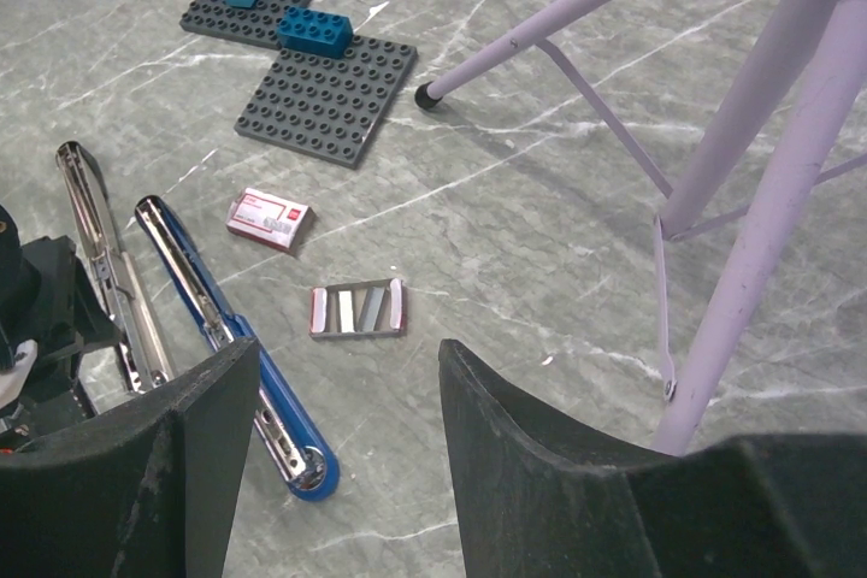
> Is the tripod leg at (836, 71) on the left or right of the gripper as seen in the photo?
right
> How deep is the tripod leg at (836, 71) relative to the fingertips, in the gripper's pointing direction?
5.7 cm
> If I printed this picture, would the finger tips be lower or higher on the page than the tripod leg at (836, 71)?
lower
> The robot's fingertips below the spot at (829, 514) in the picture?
no
